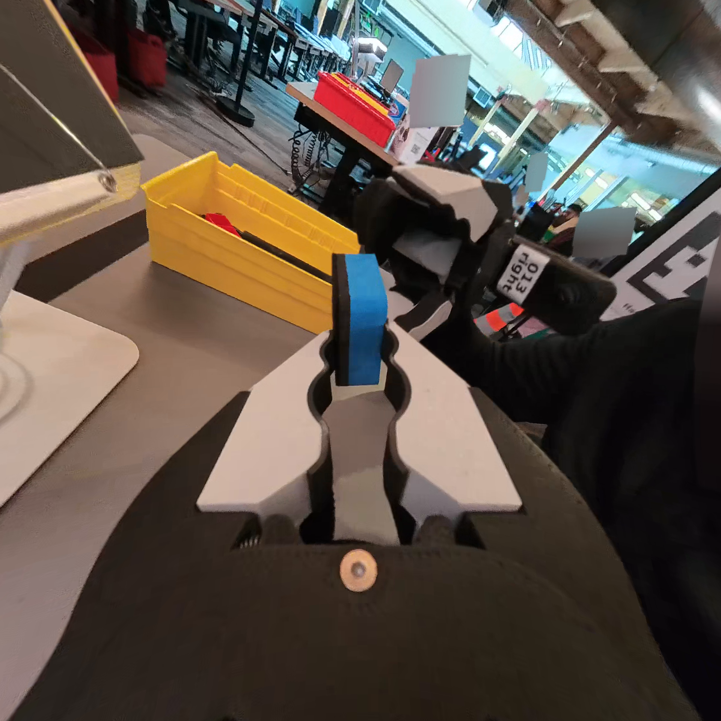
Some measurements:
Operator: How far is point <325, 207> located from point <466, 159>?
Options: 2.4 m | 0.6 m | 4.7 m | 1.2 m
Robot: 1.2 m
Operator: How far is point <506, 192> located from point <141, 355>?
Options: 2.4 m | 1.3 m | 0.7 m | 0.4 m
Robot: 0.4 m
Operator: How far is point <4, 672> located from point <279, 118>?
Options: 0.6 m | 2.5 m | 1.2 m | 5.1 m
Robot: 5.1 m
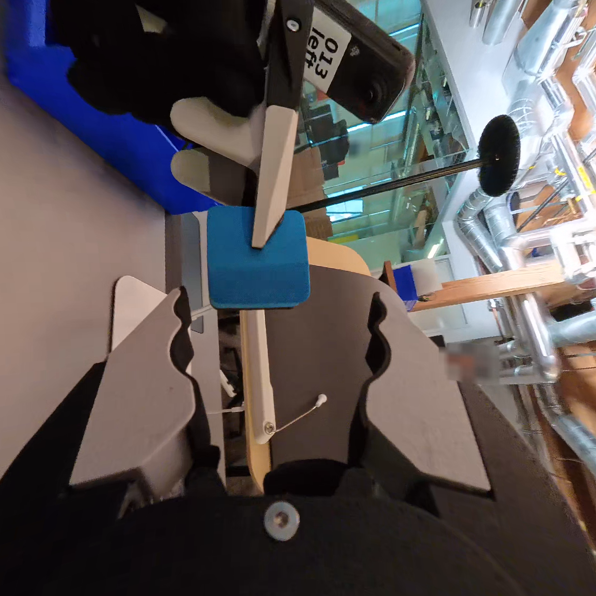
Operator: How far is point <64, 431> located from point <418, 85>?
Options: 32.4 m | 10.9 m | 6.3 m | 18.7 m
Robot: 6.3 m
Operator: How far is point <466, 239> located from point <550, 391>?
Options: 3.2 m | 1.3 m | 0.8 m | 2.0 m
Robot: 2.0 m
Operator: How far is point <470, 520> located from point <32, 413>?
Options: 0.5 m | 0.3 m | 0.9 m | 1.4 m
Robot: 0.3 m
